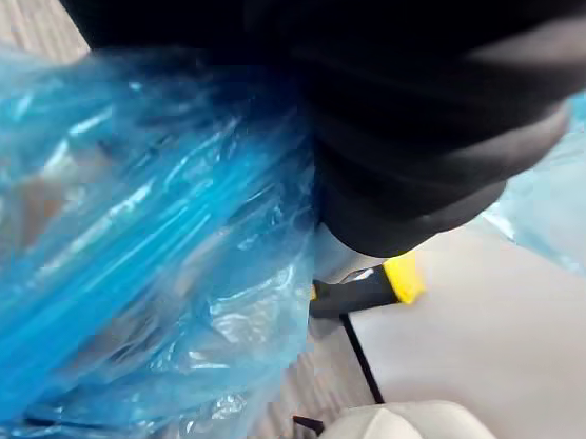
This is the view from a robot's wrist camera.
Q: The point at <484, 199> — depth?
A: 74 mm or so.
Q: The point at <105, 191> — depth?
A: 71 mm or so.
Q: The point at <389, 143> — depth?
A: 62 mm or so.
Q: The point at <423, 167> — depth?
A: 61 mm or so.
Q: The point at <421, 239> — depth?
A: 82 mm or so.
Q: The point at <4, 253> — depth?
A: 68 mm or so.
